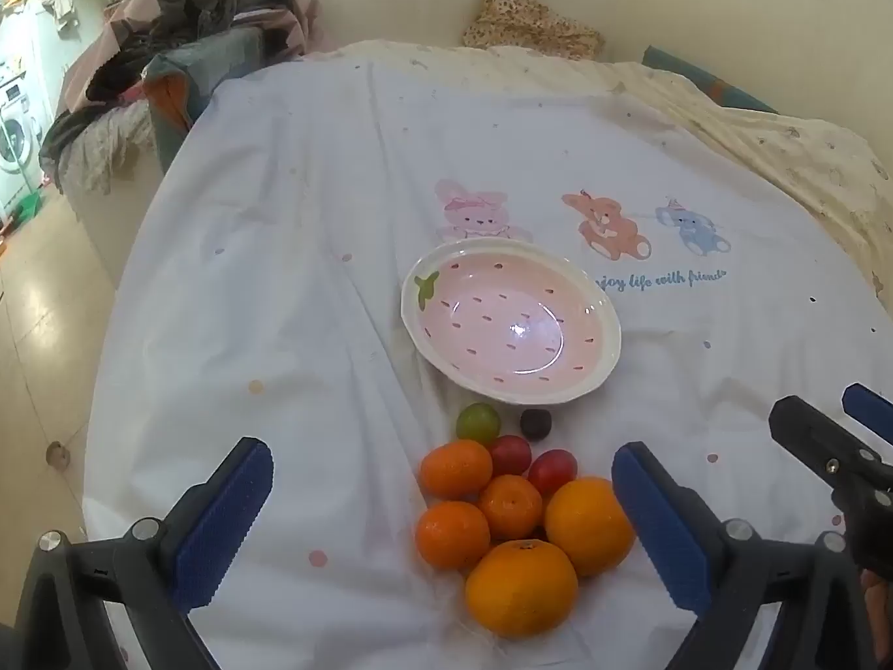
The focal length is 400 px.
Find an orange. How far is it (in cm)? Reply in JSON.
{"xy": [520, 591], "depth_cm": 16.4}
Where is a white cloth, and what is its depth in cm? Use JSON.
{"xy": [292, 214], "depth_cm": 40.9}
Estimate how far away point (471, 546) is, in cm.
20.3
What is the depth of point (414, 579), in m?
0.20
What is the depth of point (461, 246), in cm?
39.9
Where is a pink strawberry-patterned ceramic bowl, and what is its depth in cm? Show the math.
Pixel: (509, 320)
Edges: (409, 274), (611, 369)
Size in pixels = √((611 - 409)² + (369 - 274)²) = 223 px
Actual size ≈ 19.5 cm
Distance from the camera = focal length × actual size / size in pixels = 400 × 19.5 / 223 = 35.0 cm
